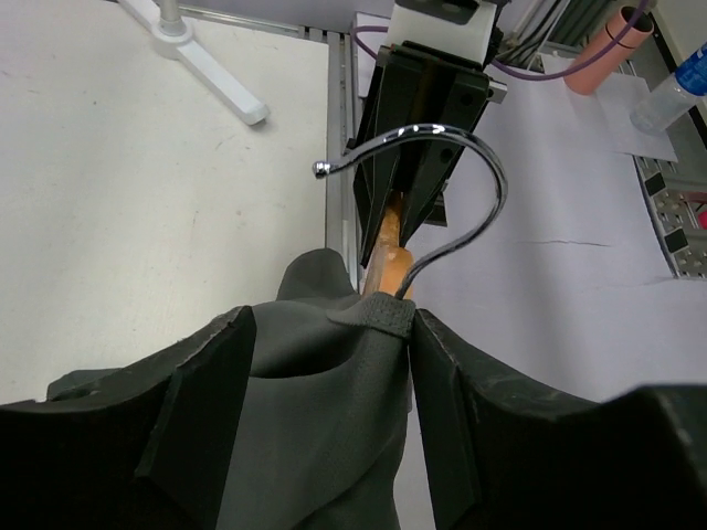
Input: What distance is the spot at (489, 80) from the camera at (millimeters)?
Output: Approx. 251 mm.
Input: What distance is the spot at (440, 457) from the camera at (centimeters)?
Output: Approx. 9.8 cm.
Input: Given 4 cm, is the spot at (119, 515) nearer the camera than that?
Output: Nope.
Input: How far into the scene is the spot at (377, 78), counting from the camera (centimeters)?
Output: Approx. 26.7 cm.
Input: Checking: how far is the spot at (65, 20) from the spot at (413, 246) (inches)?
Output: Approx. 22.3 in.
